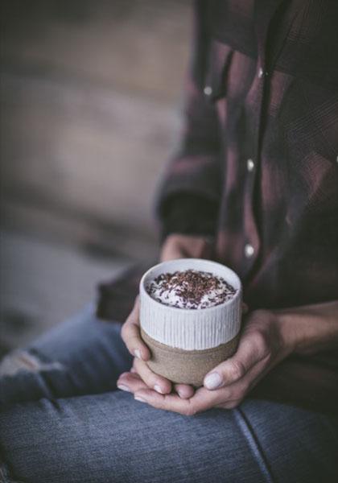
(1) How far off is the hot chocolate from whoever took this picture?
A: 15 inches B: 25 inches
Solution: B
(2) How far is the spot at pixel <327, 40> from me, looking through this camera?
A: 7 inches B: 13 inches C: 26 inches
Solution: C
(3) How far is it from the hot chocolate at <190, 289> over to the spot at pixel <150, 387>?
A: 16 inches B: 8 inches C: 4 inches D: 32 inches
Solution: C
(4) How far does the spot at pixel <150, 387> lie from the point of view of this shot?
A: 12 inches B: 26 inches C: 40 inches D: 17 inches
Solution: B
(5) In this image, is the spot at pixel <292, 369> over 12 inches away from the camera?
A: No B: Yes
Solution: B
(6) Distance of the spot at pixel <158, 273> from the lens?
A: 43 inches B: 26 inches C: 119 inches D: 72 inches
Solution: B
